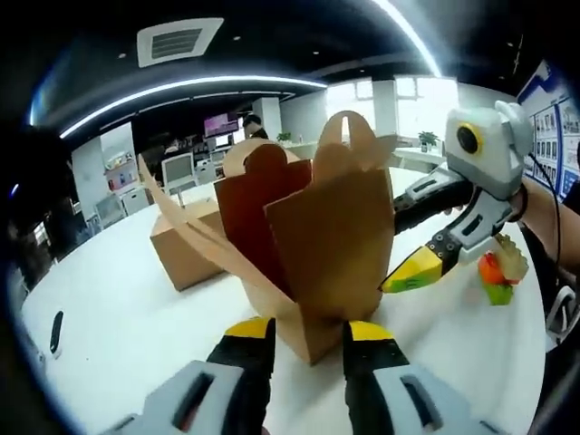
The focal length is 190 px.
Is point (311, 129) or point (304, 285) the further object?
point (311, 129)

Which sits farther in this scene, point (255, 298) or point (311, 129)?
point (311, 129)

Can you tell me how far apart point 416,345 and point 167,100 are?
525.7 centimetres

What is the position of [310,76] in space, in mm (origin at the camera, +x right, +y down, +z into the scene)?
(148, -3925, 3590)

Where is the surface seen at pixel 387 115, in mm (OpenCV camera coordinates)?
(1980, -2819, 3622)

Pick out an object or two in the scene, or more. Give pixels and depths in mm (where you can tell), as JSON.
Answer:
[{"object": "open brown paper box", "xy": [331, 245], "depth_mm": 93}, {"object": "white table", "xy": [118, 326]}, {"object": "closed paper box", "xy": [186, 245]}]

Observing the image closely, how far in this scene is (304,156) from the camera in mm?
4006

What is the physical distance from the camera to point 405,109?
3263mm

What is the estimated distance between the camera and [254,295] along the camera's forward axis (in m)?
0.148

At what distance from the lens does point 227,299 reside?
19.6 cm

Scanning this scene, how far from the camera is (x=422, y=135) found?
7.241 feet

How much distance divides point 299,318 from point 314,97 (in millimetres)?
6144

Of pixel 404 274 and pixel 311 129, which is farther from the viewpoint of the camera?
pixel 311 129

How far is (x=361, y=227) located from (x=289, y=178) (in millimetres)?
72

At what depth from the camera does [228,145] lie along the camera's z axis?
2.693 metres

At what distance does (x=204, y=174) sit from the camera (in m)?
2.444

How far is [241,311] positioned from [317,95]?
6.050 m

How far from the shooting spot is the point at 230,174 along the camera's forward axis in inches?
5.25
